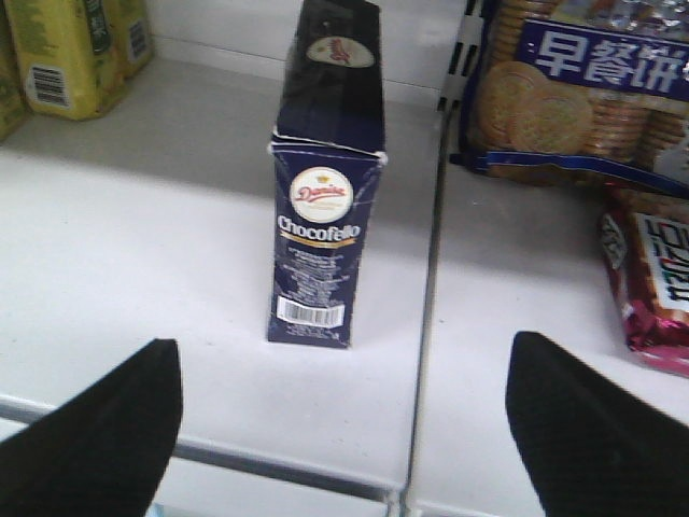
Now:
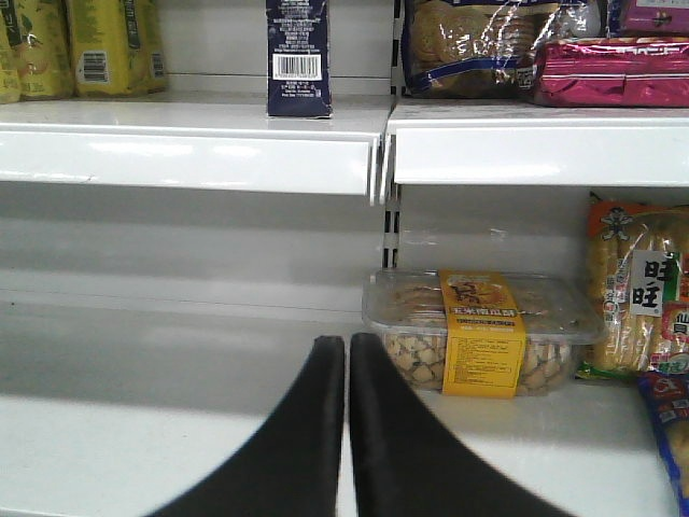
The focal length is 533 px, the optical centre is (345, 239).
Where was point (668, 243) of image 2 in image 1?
out of view
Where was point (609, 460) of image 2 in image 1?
out of view
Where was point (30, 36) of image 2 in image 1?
out of view
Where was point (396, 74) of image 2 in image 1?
[451, 85]
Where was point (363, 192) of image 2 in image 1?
out of view
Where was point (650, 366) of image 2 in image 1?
hidden
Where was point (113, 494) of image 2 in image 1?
out of view
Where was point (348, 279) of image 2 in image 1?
hidden
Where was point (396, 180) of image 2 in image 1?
out of view
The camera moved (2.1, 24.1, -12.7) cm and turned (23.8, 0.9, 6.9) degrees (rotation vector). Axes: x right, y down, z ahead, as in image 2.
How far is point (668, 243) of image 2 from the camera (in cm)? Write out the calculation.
Same point in image 1: out of view, so can't triangulate
Estimated depth ≈ 57.1 cm
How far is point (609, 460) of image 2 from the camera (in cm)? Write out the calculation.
Same point in image 1: out of view, so can't triangulate
Estimated depth ≈ 47.5 cm
